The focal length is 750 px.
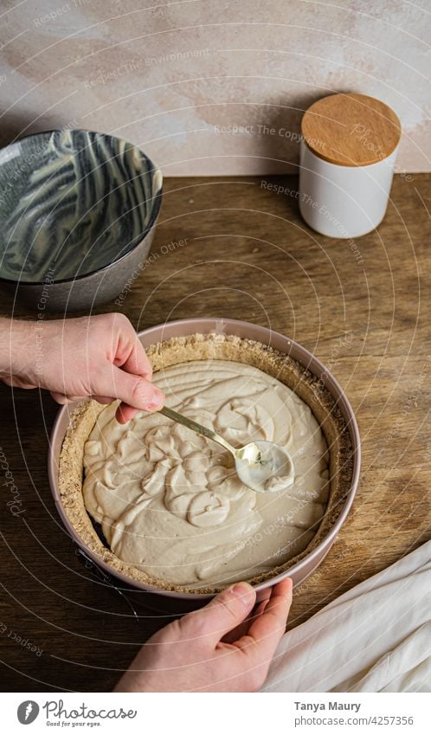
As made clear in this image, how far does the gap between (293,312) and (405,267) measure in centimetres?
18

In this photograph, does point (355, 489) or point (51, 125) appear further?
point (51, 125)

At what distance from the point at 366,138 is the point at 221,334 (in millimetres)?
329

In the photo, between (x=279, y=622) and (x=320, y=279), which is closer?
(x=279, y=622)

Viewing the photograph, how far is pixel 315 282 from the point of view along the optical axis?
1.05 m

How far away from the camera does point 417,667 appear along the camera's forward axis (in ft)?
2.50

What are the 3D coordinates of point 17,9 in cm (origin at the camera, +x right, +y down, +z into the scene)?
(-26, -46, 97)

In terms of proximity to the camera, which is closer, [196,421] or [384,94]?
[196,421]

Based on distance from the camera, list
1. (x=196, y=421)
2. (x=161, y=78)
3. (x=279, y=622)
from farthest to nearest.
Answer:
(x=161, y=78), (x=196, y=421), (x=279, y=622)

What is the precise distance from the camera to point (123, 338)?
822 millimetres

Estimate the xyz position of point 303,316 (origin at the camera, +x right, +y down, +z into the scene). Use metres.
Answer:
(0.12, -0.07, 1.02)

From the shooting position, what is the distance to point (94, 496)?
852mm

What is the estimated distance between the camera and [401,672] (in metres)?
0.75

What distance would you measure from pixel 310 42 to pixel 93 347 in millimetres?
529

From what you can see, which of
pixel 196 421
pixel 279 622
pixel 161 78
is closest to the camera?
pixel 279 622

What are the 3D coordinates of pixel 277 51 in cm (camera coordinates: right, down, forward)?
(8, -43, 102)

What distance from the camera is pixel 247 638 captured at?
0.72m

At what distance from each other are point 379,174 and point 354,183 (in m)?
0.04

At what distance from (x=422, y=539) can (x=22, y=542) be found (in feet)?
1.52

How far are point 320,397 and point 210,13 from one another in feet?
1.72

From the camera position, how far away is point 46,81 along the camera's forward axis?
1.06 meters

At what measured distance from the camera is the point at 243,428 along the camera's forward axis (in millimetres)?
886

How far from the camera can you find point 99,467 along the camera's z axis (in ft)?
2.86
